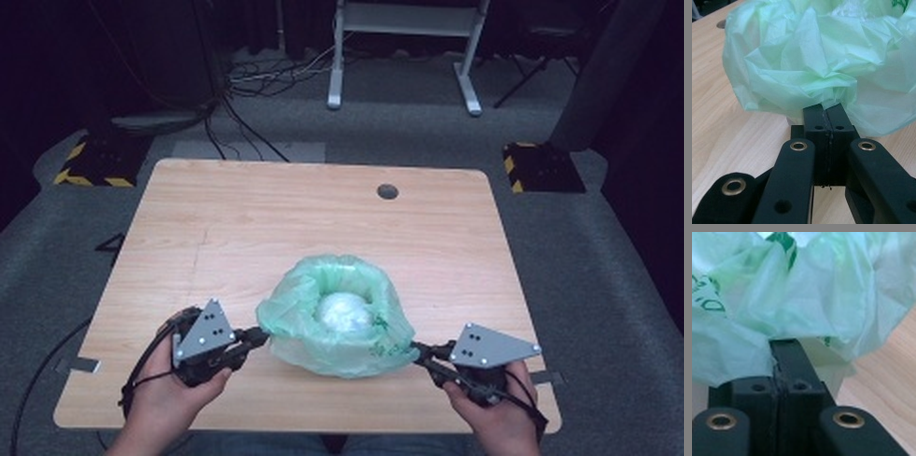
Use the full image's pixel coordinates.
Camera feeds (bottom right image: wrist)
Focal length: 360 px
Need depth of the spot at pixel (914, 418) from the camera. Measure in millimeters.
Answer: Around 300 mm.
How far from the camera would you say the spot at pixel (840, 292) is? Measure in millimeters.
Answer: 124 mm or so.
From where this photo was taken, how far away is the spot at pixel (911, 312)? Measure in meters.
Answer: 0.390 m.
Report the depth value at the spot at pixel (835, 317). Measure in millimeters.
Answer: 124 mm from the camera.
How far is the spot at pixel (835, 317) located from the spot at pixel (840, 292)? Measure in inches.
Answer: About 0.3 in, straight-line.
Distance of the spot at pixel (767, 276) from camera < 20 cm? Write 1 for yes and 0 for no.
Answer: 1
